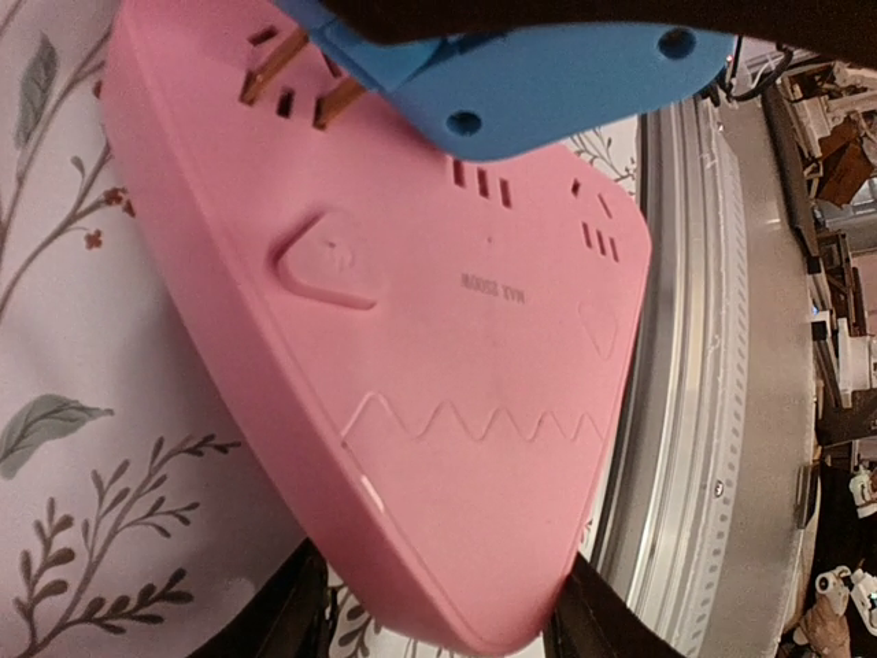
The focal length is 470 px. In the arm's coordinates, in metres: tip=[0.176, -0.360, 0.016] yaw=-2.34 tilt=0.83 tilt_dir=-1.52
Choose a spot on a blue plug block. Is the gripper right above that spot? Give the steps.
Blue plug block: at (488, 96)
Going straight down, the gripper lands at: (391, 541)
Error right in the picture ≈ -0.018 m (measured in the arm's xy plane; from this camera angle, the point appears right of the landing spot)
Error up in the picture ≈ 0.081 m
Picture right, in the arm's axes = (cos(yaw), sin(yaw)) = (cos(-2.34), sin(-2.34)) = (-0.696, -0.718)
Picture up, in the arm's axes = (-sin(yaw), cos(yaw)) = (0.718, -0.696)
Move = error right · picture right + error up · picture up = -0.018 · (-0.696, -0.718) + 0.081 · (0.718, -0.696) = (0.071, -0.043) m
New position = tip + move = (0.176, -0.360) + (0.071, -0.043) = (0.247, -0.403) m
Distance to move = √(0.071² + (-0.043)²) = 0.083 m
Lined up (within 0.02 m)? 0.083 ≥ 0.02, so no
